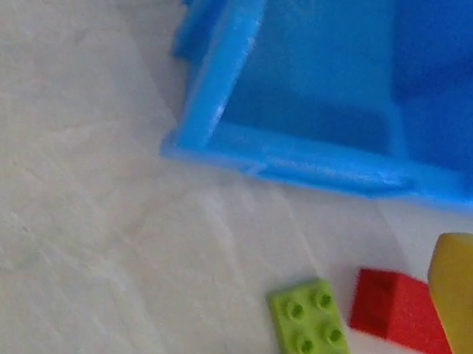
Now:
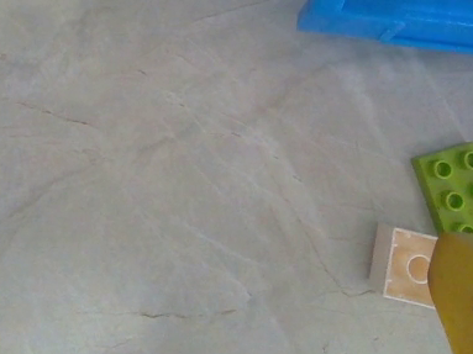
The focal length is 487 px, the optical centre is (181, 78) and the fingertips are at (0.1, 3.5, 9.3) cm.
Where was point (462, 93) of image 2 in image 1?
[317, 225]
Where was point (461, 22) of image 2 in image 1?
[318, 166]
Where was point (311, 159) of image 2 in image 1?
[164, 296]
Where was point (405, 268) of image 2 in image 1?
out of view
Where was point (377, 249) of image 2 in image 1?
out of view
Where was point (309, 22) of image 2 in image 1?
[172, 152]
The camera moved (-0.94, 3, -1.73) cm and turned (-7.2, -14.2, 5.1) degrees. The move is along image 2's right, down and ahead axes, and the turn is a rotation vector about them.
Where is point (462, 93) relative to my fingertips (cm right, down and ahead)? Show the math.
Match in image 1: (317, 225)
Lens distortion: small
Corrected for the turn = (317, 225) rotated by (7.2, 14.2, -5.1) degrees = (465, 153)
Parallax in y = 153 − 93 = 60 px
Pixels from centre = 153 − 78 = 75 px
Depth = (focal length × move down − pixels from centre × move ahead) ÷ parallax = (487 × 3 − 75 × (-1.73)) ÷ 60 = (1461 − (-129.75)) ÷ 60 = 1590.75 ÷ 60 = 26.5 cm
Right of the camera = (x − centre x) × depth ÷ focal length = (462 − 181) × 26.5 ÷ 487 = 15.3 cm
Down from the camera = (y − centre y) × depth ÷ focal length = (93 − 78) × 26.5 ÷ 487 = 0.8 cm
Offset = (right, down, depth) − fingertips = (15.3, 0.8, 26.5) − (0.1, 3.5, 9.3) = (15.2, -2.7, 17.2) cm
Is that point where the fingertips would close? no
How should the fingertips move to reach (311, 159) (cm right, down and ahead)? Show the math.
Match in image 1: (164, 296)
Lens distortion: small
Corrected for the turn = (164, 296) rotated by (7.2, 14.2, -5.1) degrees = (301, 226)
Parallax in y = 226 − 159 = 67 px
Pixels from centre = 226 − 78 = 148 px
Depth = (focal length × move down − pixels from centre × move ahead) ÷ parallax = (487 × 3 − 148 × (-1.73)) ÷ 67 = (1461 − (-256.04)) ÷ 67 = 1717.04 ÷ 67 = 25.6 cm
Right of the camera = (x − centre x) × depth ÷ focal length = (311 − 181) × 25.6 ÷ 487 = 6.8 cm
Down from the camera = (y − centre y) × depth ÷ focal length = (159 − 78) × 25.6 ÷ 487 = 4.3 cm
Offset = (right, down, depth) − fingertips = (6.8, 4.3, 25.6) − (0.1, 3.5, 9.3) = (6.7, 0.8, 16.3) cm
Is that point where the fingertips would close? no
